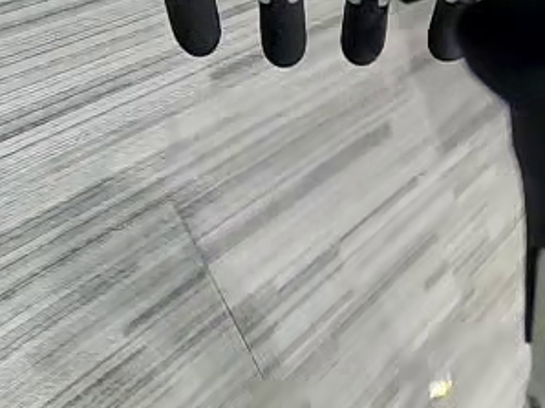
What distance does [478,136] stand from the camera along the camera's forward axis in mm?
1112

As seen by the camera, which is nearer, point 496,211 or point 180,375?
point 180,375

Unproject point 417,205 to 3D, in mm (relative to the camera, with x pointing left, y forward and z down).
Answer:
(-264, 1010, 5)

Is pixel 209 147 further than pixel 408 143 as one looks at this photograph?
No

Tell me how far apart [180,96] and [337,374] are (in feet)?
1.607

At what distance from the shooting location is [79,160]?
2.202ft

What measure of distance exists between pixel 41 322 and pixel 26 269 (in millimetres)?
59

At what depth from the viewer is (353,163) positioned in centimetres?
91.4

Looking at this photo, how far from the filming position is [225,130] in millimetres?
775

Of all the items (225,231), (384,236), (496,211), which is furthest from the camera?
(496,211)

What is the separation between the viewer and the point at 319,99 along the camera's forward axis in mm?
864

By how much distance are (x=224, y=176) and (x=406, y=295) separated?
42.7 cm

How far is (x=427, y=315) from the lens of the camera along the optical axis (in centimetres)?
103.4

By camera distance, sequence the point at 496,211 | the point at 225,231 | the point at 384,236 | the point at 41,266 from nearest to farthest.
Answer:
1. the point at 41,266
2. the point at 225,231
3. the point at 384,236
4. the point at 496,211

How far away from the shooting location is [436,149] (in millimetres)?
1033

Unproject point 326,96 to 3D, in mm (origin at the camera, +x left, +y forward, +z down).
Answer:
(-84, 874, -167)

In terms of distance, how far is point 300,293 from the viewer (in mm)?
858

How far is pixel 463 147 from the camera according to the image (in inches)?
42.67

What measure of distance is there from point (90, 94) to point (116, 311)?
0.825ft

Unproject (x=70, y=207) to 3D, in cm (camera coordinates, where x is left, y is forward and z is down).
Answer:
(21.9, 66.8, 0.3)

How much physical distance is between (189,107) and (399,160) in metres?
0.403

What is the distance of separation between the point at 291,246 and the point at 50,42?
40.6cm
